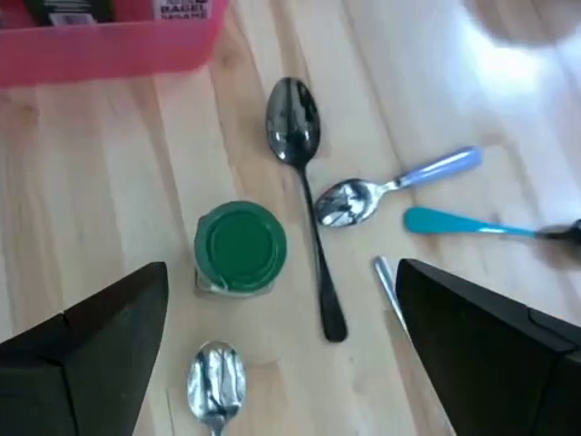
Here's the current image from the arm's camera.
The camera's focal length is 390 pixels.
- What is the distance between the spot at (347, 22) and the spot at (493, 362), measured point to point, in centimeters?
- 35.3 centimeters
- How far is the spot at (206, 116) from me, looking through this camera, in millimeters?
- 309 millimeters
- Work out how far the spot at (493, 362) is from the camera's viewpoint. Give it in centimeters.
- 7.9 centimeters
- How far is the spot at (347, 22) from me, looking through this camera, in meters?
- 0.365 meters
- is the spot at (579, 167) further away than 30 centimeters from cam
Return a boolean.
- True
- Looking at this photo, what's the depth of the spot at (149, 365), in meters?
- 0.090 meters
